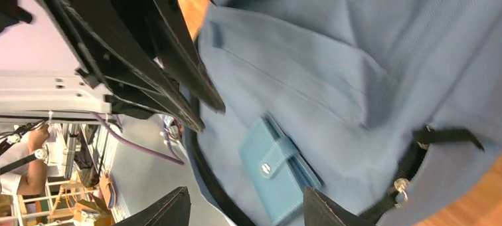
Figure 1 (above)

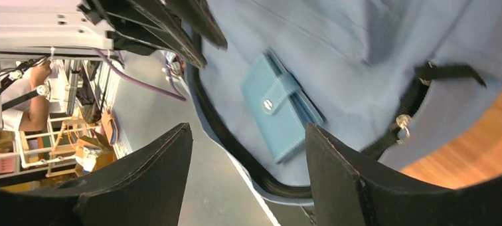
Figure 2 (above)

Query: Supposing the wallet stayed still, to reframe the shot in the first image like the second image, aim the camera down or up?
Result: Down
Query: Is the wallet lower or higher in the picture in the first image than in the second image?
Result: Lower
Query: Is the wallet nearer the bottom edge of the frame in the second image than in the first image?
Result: No
